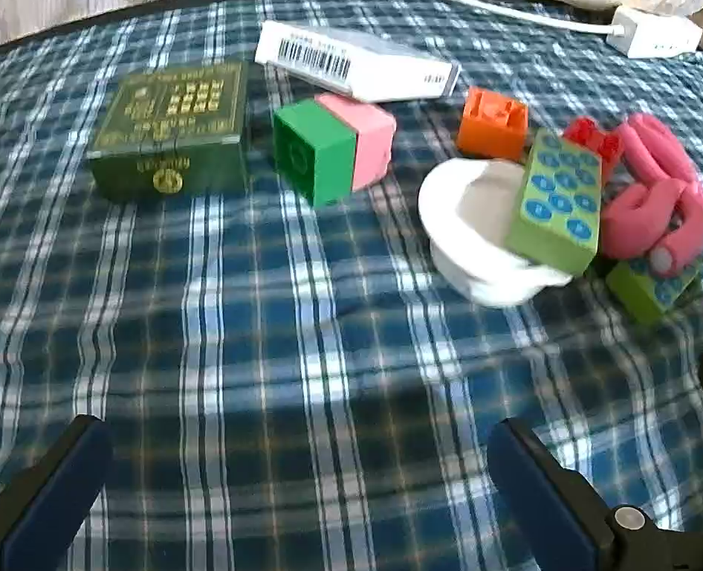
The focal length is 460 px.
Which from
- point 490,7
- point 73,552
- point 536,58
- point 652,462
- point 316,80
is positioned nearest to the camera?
point 73,552

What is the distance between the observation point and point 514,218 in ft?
0.463

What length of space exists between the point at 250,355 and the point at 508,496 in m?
0.088

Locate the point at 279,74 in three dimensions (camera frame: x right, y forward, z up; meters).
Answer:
(-0.040, 0.247, 0.124)

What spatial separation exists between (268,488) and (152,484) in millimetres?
35

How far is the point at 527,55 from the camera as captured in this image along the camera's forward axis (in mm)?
295

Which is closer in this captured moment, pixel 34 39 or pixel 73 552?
pixel 73 552

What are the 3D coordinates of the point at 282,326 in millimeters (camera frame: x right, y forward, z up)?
(-23, 149, -14)

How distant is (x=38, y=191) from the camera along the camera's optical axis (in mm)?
183

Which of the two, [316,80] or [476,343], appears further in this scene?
[316,80]

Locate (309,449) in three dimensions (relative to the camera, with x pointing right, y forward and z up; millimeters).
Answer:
(-11, 127, -48)

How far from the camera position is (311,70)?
177 millimetres

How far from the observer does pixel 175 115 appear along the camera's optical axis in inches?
6.70

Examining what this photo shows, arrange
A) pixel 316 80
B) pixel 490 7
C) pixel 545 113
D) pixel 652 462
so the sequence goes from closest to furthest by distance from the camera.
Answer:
pixel 652 462
pixel 316 80
pixel 545 113
pixel 490 7

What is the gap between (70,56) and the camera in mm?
272

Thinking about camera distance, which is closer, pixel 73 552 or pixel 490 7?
pixel 73 552

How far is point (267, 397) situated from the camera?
0.442 feet

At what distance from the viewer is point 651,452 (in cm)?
13.2

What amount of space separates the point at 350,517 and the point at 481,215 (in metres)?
0.108

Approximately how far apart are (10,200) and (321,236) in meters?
0.160

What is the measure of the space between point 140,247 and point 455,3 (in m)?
0.348

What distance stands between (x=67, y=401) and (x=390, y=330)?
0.111 metres

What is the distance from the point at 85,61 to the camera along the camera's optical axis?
0.263m
